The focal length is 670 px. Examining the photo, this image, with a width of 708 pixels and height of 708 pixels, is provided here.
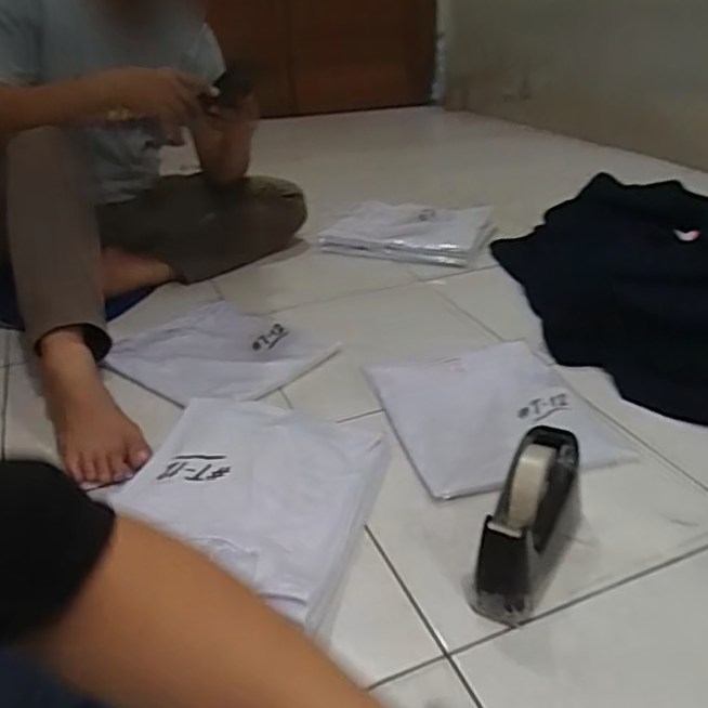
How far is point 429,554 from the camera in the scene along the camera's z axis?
29.60 inches

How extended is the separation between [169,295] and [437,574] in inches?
31.84

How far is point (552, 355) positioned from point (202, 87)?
0.693 m

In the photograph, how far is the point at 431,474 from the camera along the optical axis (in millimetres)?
845

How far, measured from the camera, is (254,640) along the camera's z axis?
0.316m

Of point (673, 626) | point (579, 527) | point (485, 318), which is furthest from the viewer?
point (485, 318)

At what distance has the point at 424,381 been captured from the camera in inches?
40.34

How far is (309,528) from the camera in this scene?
2.378ft

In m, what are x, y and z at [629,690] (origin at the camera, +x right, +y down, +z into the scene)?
(0.237, 0.289, 0.579)

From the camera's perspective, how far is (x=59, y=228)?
1062mm

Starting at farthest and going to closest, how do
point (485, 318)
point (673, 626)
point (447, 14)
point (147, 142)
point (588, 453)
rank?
point (447, 14)
point (147, 142)
point (485, 318)
point (588, 453)
point (673, 626)

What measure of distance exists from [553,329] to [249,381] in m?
0.495

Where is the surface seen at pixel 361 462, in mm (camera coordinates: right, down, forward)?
(9, 132, 816)

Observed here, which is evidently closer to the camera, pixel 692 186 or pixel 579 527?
pixel 579 527

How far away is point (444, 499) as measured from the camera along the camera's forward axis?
0.808 meters

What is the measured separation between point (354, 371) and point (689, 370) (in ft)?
1.604

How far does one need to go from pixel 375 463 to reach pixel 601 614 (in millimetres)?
296

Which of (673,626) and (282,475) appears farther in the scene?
(282,475)

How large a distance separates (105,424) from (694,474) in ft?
2.525

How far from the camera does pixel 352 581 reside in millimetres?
725

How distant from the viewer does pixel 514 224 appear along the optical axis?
151.7cm

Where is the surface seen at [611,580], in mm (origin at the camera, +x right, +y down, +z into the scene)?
(266, 235, 698)

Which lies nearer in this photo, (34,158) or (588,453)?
(588,453)
